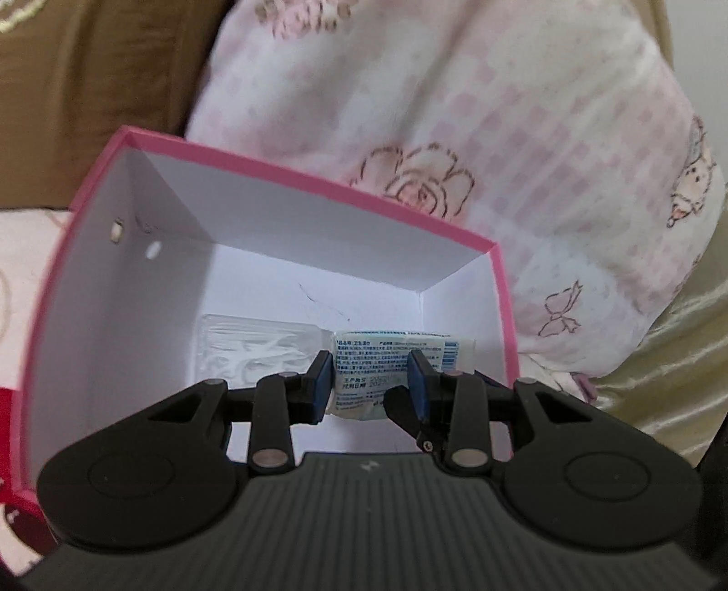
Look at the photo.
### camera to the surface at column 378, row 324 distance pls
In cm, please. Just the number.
30.9

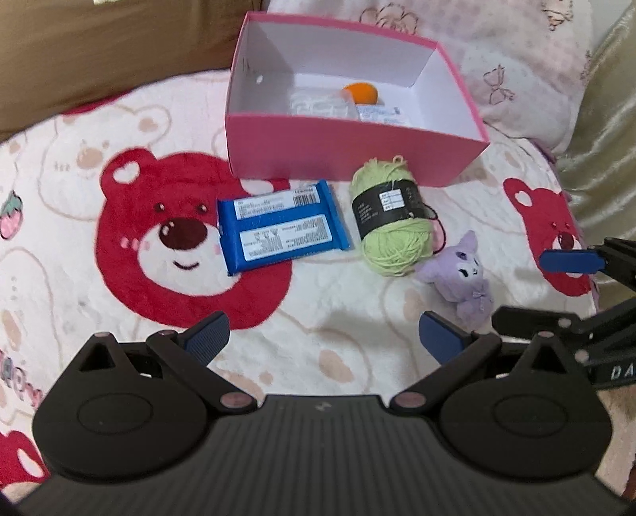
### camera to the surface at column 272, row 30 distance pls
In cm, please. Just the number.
32.2

